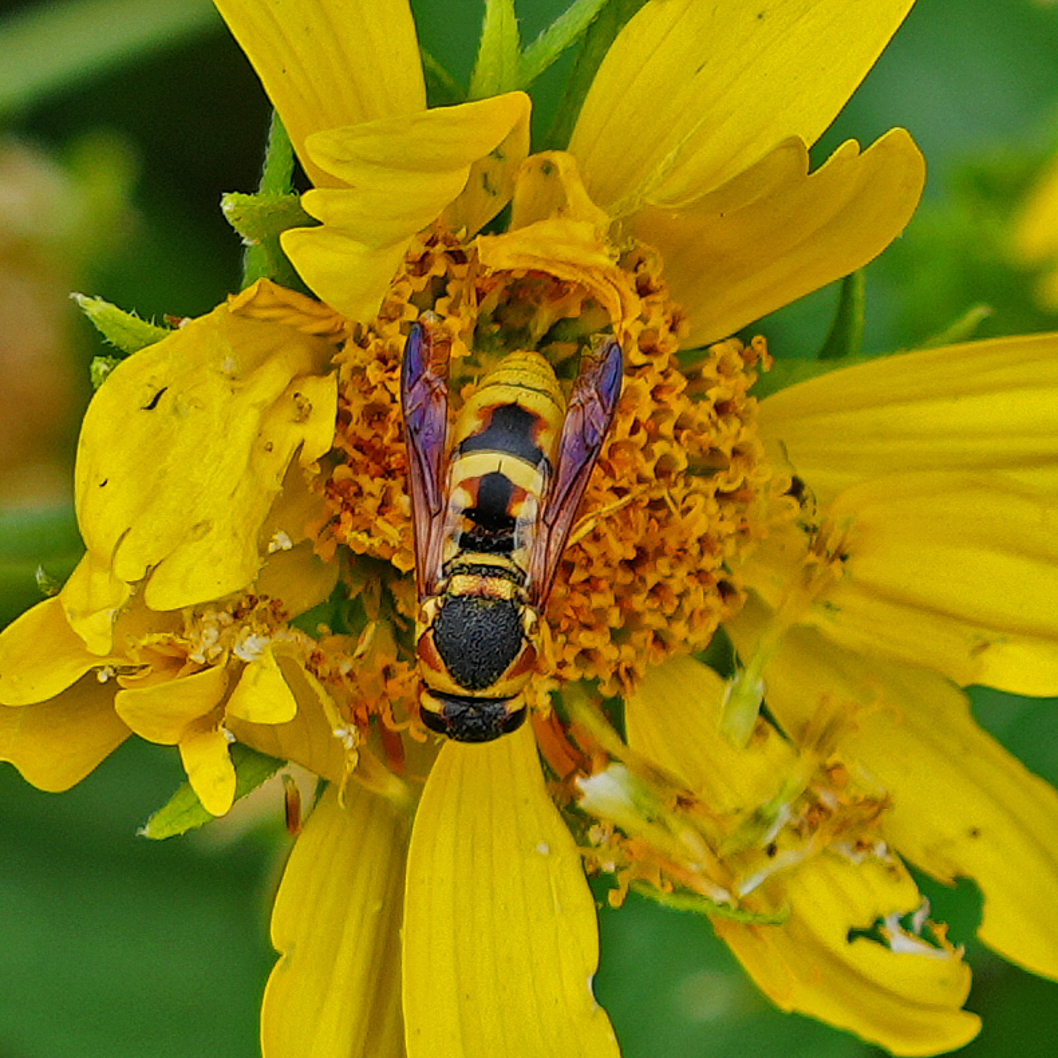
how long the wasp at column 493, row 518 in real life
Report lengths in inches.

0.5 in

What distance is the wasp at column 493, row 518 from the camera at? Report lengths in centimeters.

8.7 cm

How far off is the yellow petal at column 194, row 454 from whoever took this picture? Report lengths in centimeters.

8.4 cm

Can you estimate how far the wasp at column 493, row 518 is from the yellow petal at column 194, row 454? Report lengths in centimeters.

1.0 cm

